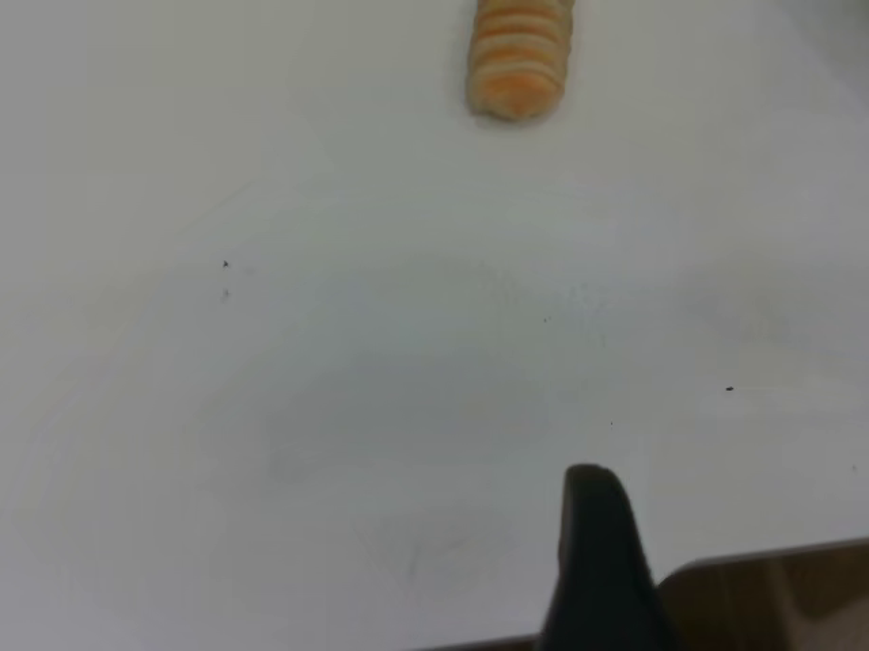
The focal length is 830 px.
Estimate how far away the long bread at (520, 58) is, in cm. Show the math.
Physical span ~ 6.4 cm
Endpoints: (467, 55), (566, 62)
Apparent span = sqrt((566 - 467)**2 + (62 - 55)**2) = 99 px
Distance from the camera = focal length * physical span / apparent span = 830 * 6.4 / 99 = 53.7 cm
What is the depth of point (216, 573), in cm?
42.1
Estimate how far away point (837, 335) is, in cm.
48.1
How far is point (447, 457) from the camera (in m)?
0.448
